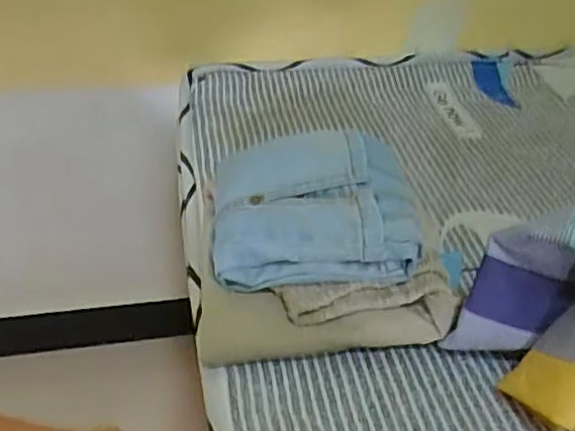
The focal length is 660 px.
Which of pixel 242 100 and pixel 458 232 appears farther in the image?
pixel 242 100

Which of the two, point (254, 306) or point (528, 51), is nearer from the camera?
point (254, 306)

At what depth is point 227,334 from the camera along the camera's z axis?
1.538ft

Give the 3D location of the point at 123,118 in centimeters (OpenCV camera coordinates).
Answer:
(-19.2, -11.4, 78.5)

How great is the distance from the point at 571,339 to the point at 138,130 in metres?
0.554

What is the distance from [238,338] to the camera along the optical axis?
1.540 ft

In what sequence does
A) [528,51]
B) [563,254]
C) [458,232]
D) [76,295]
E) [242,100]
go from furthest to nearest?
[76,295]
[528,51]
[242,100]
[458,232]
[563,254]

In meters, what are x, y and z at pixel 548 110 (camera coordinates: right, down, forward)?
(0.309, -0.125, 0.770)

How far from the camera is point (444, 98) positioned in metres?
0.783

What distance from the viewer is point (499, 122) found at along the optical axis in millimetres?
747

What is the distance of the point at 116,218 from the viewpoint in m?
0.903

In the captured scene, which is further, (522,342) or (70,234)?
(70,234)

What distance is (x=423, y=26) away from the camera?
78.6 cm

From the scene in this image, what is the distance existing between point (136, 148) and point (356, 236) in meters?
0.426

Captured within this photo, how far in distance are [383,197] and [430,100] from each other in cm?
31.2

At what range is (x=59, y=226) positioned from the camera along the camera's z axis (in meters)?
0.897

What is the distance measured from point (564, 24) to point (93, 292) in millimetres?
763

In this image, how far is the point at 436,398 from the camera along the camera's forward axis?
1.469 feet

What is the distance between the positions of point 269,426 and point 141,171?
0.497 meters

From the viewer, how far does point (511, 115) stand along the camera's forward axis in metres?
0.757

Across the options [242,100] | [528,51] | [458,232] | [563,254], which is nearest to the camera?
[563,254]

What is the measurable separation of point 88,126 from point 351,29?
12.97 inches

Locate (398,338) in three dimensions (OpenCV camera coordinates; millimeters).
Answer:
(81, 90, 476)
